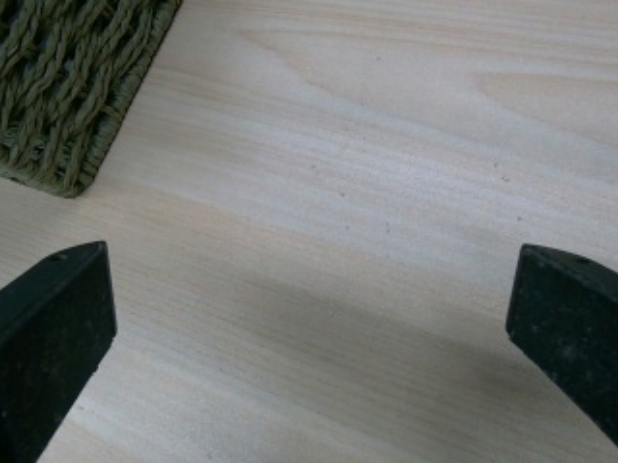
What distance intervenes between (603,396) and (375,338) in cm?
5.6

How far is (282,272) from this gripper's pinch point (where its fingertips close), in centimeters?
2.0

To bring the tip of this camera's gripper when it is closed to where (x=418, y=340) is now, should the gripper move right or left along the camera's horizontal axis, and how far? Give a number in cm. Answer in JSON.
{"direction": "right", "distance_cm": 3.1}

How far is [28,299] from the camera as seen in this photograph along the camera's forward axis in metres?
0.062

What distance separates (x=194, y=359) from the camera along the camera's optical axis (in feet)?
0.416

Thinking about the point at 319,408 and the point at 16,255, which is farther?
the point at 16,255

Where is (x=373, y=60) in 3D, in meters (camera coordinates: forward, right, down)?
(0.146, 0.022, -0.059)

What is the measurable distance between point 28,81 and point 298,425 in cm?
12.6

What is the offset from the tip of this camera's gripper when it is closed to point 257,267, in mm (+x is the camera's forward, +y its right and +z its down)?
(19, -15, 5)

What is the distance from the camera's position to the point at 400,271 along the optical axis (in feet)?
0.409

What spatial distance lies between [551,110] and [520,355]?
0.073 meters

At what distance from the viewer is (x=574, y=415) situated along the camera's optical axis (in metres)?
0.109

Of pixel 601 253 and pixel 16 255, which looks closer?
pixel 601 253

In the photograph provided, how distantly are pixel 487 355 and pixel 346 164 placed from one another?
0.224ft

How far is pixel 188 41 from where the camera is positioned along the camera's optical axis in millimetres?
162

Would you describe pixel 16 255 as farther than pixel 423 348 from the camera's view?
Yes

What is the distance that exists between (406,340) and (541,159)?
0.217 ft

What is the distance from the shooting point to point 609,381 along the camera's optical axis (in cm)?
7.3

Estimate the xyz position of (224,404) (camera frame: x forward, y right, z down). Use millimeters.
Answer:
(122, -25, 51)

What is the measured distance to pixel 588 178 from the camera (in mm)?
124

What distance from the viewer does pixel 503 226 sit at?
0.407 ft

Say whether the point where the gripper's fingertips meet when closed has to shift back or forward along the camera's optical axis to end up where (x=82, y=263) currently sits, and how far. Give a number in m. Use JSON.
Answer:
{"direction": "back", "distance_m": 0.038}

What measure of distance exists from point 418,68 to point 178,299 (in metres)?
0.110

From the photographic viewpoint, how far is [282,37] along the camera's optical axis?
15.5 cm

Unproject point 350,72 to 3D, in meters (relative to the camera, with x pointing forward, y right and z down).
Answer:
(0.146, 0.014, -0.055)
